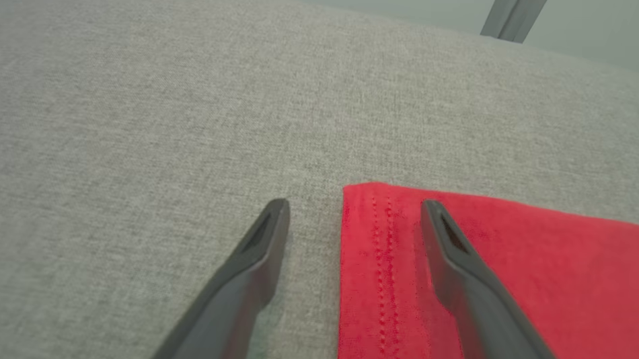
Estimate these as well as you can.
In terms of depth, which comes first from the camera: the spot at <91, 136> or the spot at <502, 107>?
spot at <91, 136>
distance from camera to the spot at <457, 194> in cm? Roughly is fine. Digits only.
12
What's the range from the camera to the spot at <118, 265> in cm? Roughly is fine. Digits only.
11
